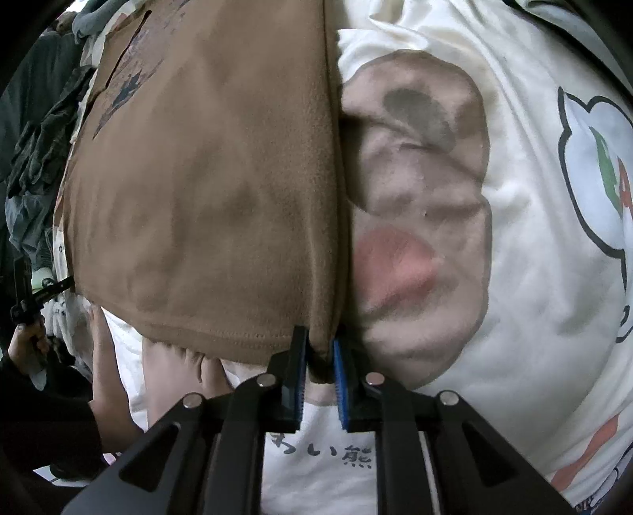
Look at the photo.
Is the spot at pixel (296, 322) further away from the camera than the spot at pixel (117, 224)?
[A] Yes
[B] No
B
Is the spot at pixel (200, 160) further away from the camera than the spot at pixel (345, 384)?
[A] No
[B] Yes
B
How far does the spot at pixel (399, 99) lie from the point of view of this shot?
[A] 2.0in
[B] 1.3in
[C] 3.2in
C
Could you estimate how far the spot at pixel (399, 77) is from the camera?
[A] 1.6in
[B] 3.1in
B
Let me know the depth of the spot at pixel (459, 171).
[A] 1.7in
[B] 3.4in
B
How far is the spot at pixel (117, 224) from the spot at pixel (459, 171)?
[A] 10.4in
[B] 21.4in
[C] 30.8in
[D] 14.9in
A
